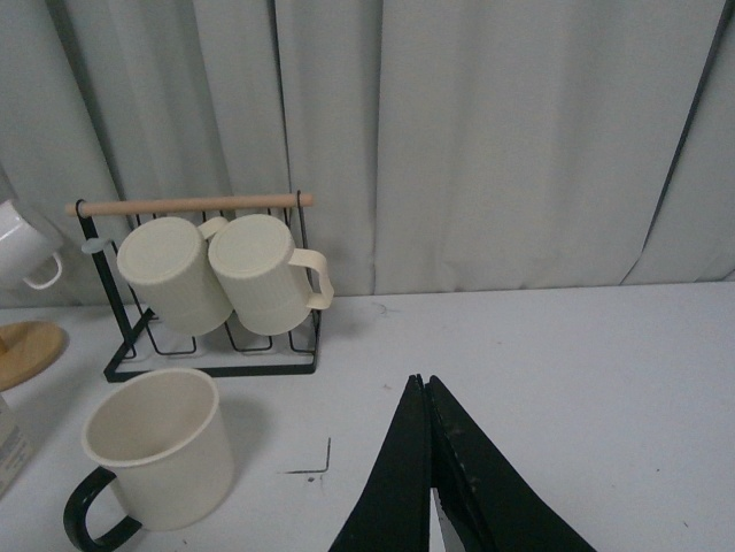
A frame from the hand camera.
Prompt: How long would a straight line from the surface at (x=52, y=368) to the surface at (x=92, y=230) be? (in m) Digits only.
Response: 0.172

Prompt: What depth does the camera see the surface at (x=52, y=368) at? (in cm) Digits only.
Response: 50.6

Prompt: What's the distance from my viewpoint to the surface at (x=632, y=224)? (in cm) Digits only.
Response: 54.5

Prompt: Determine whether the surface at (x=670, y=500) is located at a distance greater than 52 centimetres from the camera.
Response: No.

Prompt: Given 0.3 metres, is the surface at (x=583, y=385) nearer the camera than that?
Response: No.

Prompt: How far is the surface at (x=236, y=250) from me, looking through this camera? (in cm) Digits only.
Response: 39.4

